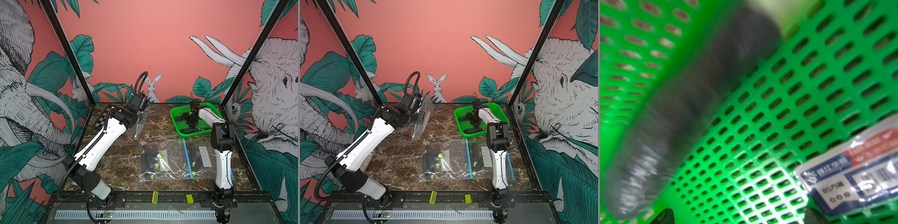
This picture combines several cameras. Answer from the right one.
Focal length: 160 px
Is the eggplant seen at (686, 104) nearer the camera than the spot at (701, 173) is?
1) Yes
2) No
1)
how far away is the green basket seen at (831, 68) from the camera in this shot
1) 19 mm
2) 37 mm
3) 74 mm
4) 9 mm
3)
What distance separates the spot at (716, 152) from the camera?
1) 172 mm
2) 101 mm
2)
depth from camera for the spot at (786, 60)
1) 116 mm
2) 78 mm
2)
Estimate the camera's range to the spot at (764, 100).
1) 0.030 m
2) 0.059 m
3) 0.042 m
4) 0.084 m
4)
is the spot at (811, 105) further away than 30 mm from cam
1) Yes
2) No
1)
